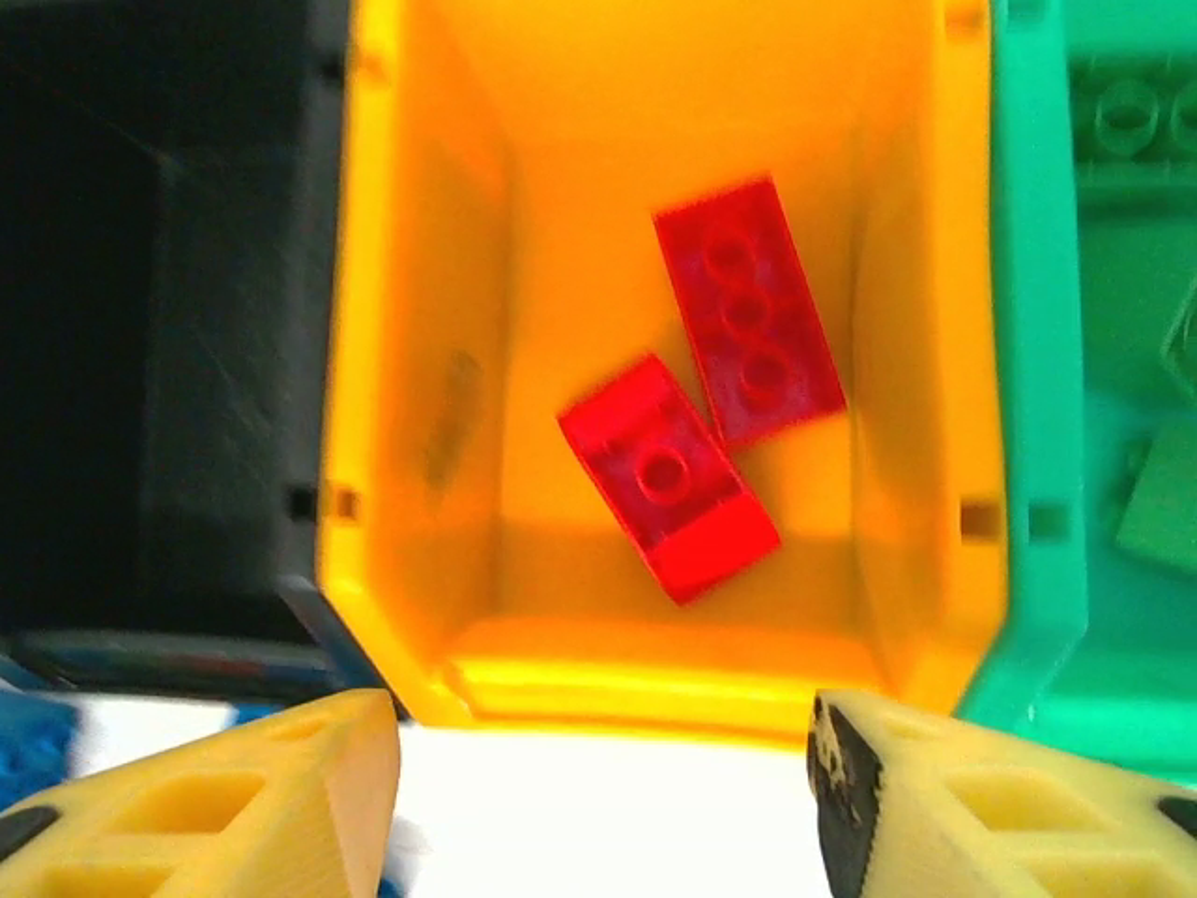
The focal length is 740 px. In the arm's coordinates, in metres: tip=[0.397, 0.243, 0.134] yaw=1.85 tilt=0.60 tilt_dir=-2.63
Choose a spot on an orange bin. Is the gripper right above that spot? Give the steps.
Orange bin: at (526, 131)
Spot straight below the gripper: (664, 625)
Offset right in the picture ≈ -0.038 m
Offset up in the picture ≈ 0.145 m
Picture right, in the arm's axes = (cos(yaw), sin(yaw)) = (cos(1.85), sin(1.85)) = (-0.276, 0.961)
Picture up, in the arm's axes = (-sin(yaw), cos(yaw)) = (-0.961, -0.276)
Move = offset right × picture right + offset up × picture up = -0.038 × (-0.276, 0.961) + 0.145 × (-0.961, -0.276) = (-0.129, -0.077) m
Goal = tip + move = (0.397, 0.243) + (-0.129, -0.077) = (0.268, 0.166) m
Length of the move = √((-0.129)² + (-0.077)²) = 0.150 m
Lined up (within 0.02 m)? 0.150 ≥ 0.02, so no
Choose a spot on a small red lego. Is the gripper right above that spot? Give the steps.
Small red lego: at (663, 472)
Spot straight below the gripper: (664, 625)
Offset right in the picture ≈ 0.002 m
Offset up in the picture ≈ 0.041 m
Picture right, in the arm's axes = (cos(yaw), sin(yaw)) = (cos(1.85), sin(1.85)) = (-0.276, 0.961)
Picture up, in the arm's axes = (-sin(yaw), cos(yaw)) = (-0.961, -0.276)
Move = offset right × picture right + offset up × picture up = 0.002 × (-0.276, 0.961) + 0.041 × (-0.961, -0.276) = (-0.040, -0.009) m
Goal = tip + move = (0.397, 0.243) + (-0.040, -0.009) = (0.357, 0.234) m
Length of the move = √((-0.040)² + (-0.009)²) = 0.041 m
Lined up (within 0.02 m)? 0.041 ≥ 0.02, so no
